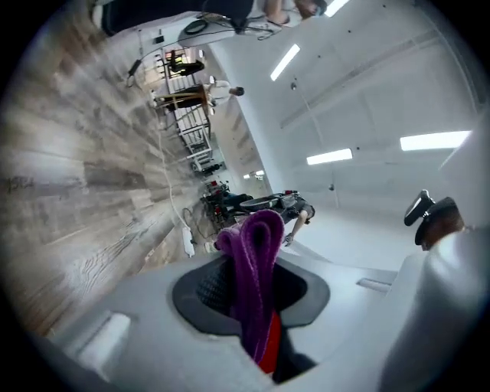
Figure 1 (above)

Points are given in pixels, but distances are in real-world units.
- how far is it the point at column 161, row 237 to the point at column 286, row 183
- Around 13.2 feet, point to point.
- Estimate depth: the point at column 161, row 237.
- Roughly 1.7 feet.
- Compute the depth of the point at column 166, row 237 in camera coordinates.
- I'd estimate 1.9 feet.
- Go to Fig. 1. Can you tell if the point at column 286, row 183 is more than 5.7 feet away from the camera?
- yes
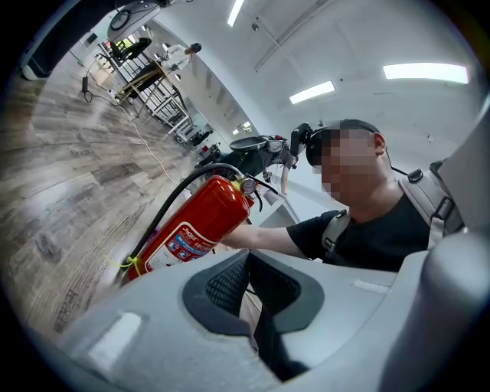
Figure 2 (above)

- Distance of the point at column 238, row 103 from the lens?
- Looks like 9.8 feet.
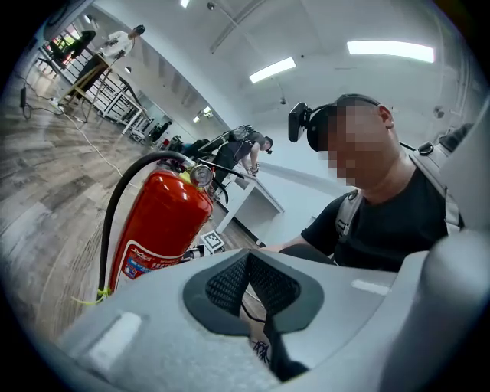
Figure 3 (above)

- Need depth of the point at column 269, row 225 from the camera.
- 6.3 feet, roughly.
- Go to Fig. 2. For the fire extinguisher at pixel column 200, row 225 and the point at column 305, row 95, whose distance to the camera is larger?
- The more distant is the point at column 305, row 95.
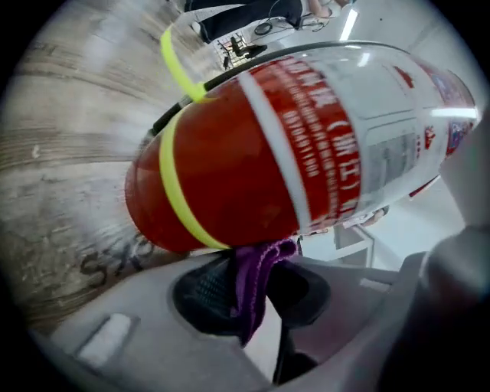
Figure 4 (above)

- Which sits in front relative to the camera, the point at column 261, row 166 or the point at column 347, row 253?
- The point at column 261, row 166 is the nearer one.
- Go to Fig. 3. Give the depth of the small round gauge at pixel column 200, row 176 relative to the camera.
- Roughly 0.6 feet.
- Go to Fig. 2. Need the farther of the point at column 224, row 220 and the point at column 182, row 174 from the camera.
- It's the point at column 182, row 174.
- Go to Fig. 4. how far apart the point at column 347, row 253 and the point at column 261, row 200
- It comes to 3.9 feet.
